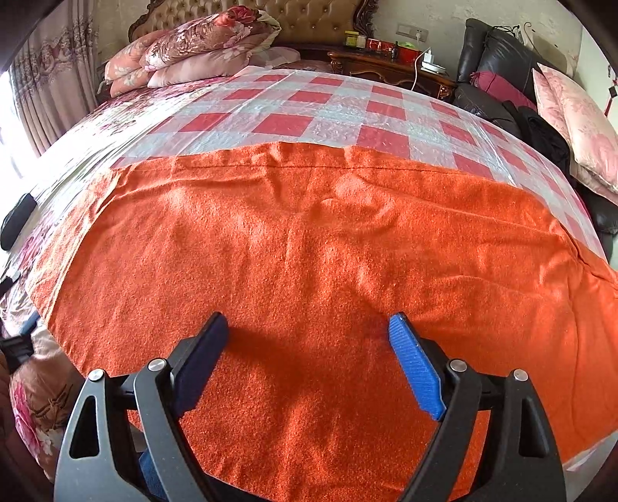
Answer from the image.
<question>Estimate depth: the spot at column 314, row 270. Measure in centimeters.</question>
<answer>Approximately 12.7 cm.</answer>
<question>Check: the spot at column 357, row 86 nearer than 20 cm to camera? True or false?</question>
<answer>false</answer>
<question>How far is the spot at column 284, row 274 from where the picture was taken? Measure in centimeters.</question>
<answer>The depth is 12.7 cm.</answer>
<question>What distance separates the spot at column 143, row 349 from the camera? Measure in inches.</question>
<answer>Somewhere near 4.1 in.</answer>
